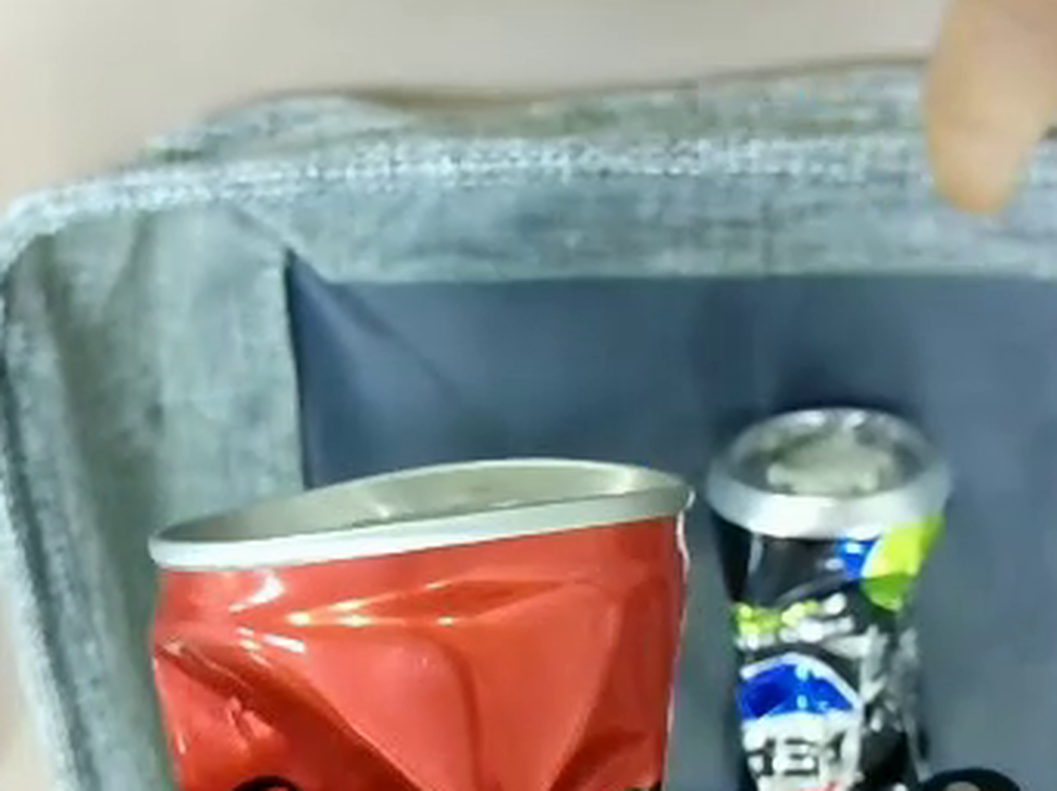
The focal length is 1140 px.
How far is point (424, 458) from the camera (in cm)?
26.3
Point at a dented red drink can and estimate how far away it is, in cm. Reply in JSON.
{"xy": [418, 665], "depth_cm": 10.1}
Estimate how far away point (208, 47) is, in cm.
25.1
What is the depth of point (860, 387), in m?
0.232
